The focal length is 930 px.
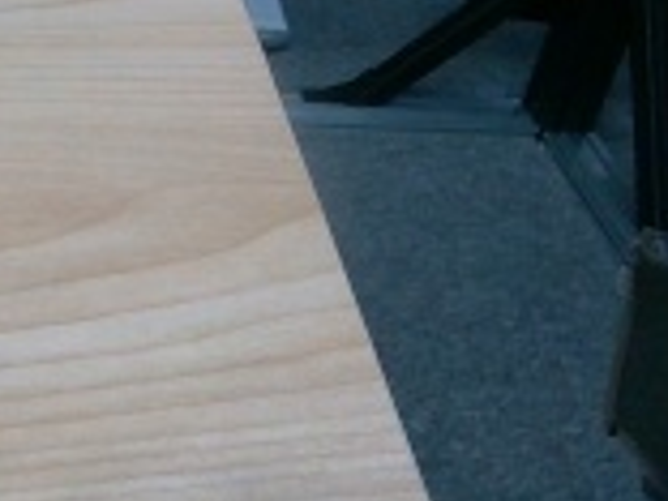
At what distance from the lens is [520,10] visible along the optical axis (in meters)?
1.45

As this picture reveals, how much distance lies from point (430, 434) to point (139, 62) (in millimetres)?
800

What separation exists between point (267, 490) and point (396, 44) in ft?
5.00

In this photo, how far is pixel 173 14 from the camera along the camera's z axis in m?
0.27

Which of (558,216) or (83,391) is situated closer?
(83,391)

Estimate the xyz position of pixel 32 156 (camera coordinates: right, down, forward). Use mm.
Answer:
(-70, -22, 208)

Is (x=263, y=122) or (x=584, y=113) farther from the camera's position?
(x=584, y=113)

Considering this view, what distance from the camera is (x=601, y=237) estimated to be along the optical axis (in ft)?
4.34

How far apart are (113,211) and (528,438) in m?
0.88

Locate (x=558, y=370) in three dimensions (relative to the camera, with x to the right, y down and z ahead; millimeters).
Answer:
(243, 133, 1110)

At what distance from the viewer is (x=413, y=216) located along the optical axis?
1277 millimetres

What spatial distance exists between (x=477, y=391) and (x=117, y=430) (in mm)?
929

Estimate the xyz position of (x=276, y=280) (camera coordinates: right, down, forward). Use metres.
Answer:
(-0.012, 0.006, 0.193)

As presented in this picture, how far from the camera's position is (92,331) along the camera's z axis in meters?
0.17

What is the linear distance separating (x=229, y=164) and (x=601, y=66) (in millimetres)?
1259

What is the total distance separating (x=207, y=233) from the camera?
0.658ft

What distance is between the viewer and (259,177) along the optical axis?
0.22m

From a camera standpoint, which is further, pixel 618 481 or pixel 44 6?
pixel 618 481

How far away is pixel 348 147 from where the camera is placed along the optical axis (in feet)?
4.51

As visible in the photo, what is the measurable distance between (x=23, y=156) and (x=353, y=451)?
0.339 feet

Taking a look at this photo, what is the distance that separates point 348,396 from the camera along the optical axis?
0.568ft

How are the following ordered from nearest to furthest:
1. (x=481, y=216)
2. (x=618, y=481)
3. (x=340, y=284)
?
(x=340, y=284) → (x=618, y=481) → (x=481, y=216)

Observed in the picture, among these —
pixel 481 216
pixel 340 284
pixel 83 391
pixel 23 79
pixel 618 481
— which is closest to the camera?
pixel 83 391
